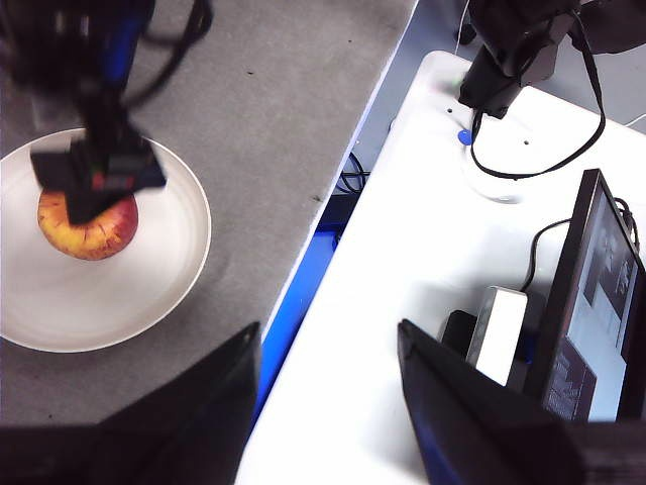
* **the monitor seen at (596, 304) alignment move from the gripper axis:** 195 millimeters to the right / 89 millimeters down
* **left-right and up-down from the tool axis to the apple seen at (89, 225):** 183 millimeters to the left / 39 millimeters down
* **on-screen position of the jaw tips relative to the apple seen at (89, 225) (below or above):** below
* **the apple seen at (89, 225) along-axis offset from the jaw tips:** 218 millimeters
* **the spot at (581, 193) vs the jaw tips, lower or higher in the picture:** higher
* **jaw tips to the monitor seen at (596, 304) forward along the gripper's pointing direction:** 187 millimeters
